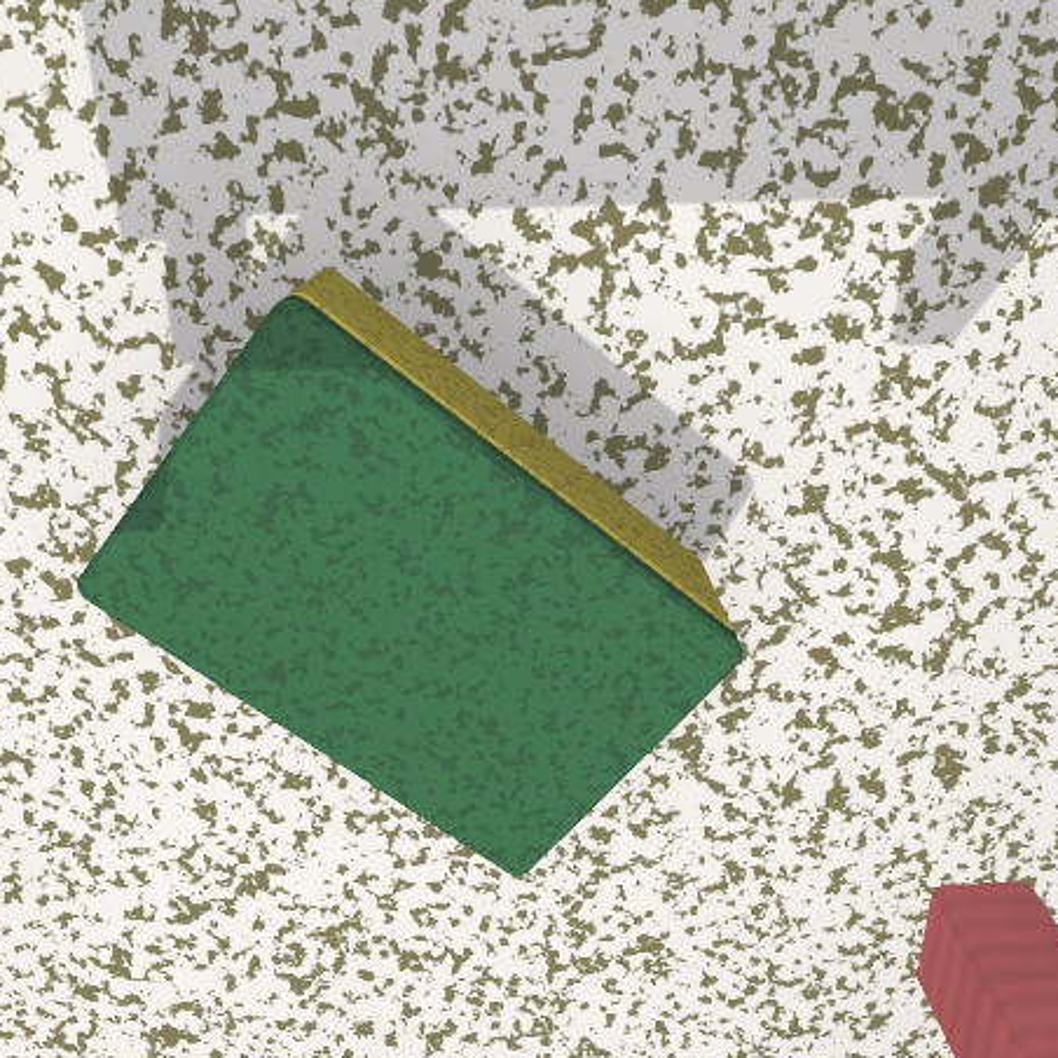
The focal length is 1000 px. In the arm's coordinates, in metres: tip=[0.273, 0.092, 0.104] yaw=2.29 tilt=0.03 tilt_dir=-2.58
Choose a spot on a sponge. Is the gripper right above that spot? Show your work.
Sponge: at (415, 579)
Going straight down, the gripper lands at: (453, 653)
Offset right in the picture ≈ -0.006 m
Offset up in the picture ≈ 0.013 m
Picture right, in the arm's axes = (cos(yaw), sin(yaw)) = (cos(2.29), sin(2.29)) = (-0.659, 0.752)
Picture up, in the arm's axes = (-sin(yaw), cos(yaw)) = (-0.752, -0.659)
Move = offset right · picture right + offset up · picture up = -0.006 · (-0.659, 0.752) + 0.013 · (-0.752, -0.659) = (-0.006, -0.013) m
Target = tip + move = (0.273, 0.092) + (-0.006, -0.013) = (0.267, 0.079) m
Length of the move = √((-0.006)² + (-0.013)²) = 0.014 m
Lined up (within 0.02 m)? 0.014 < 0.02, so yes
